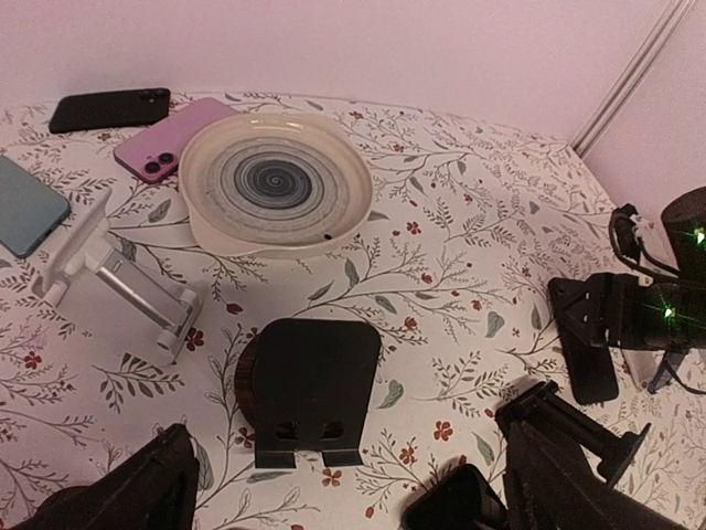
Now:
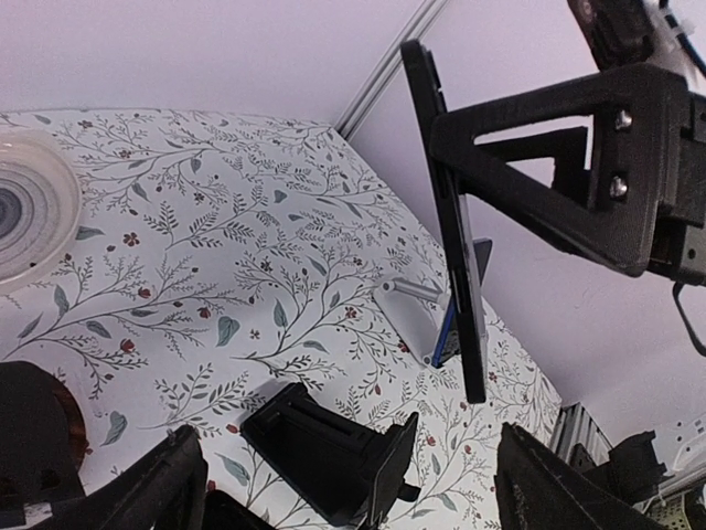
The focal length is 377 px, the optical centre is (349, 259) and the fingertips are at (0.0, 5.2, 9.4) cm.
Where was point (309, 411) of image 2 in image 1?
[560, 407]
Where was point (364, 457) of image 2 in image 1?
[603, 456]
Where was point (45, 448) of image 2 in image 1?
[347, 403]
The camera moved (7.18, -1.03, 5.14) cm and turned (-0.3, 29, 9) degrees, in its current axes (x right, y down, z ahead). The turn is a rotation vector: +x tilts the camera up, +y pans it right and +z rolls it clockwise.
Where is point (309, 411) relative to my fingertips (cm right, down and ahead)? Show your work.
Match in image 1: (560, 407)
Lens distortion: too large to triangulate
Estimated depth ≈ 26.2 cm
Right of the camera ≈ -3.0 cm
Down from the camera ≈ 11.2 cm
Offset = (right, down, depth) − fingertips = (-3.0, 11.2, 26.2) − (0.0, 5.2, 9.4) = (-3.0, 6.0, 16.8) cm
Between the fingers? no
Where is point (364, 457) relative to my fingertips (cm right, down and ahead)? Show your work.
Match in image 1: (603, 456)
Lens distortion: too large to triangulate
Estimated depth ≈ 22.3 cm
Right of the camera ≈ 1.0 cm
Down from the camera ≈ 12.9 cm
Offset = (right, down, depth) − fingertips = (1.0, 12.9, 22.3) − (0.0, 5.2, 9.4) = (1.0, 7.7, 12.9) cm
Between the fingers? no
